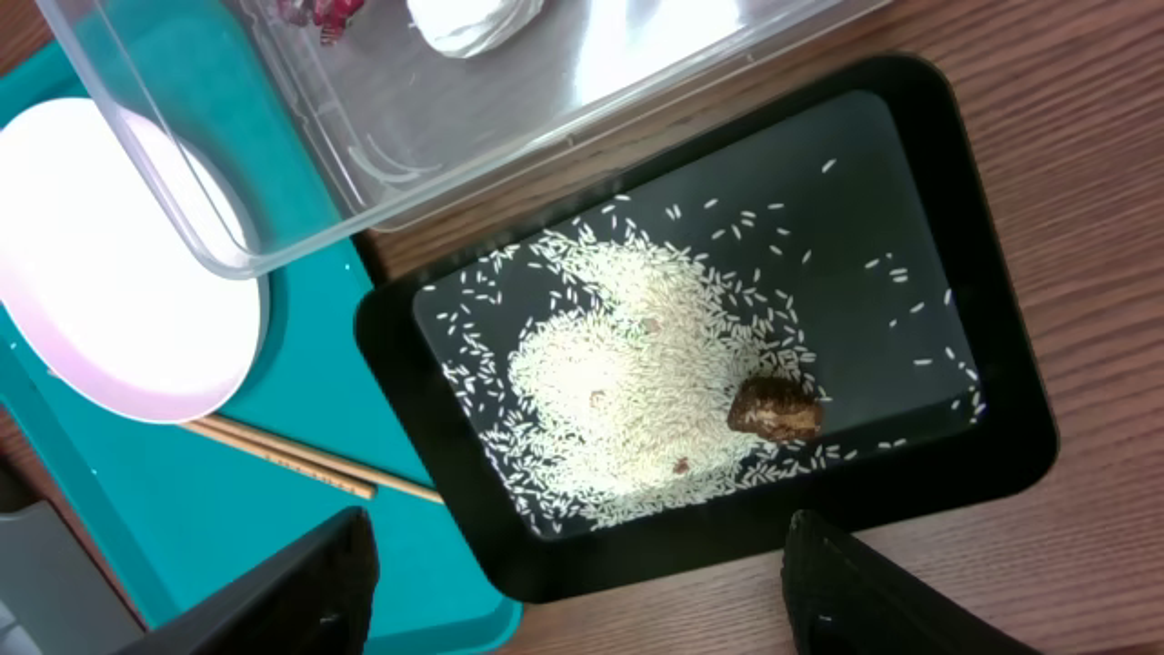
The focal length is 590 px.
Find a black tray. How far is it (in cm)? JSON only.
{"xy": [968, 463], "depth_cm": 26.7}
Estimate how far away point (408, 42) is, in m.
0.279
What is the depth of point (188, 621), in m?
0.060
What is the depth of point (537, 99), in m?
0.273
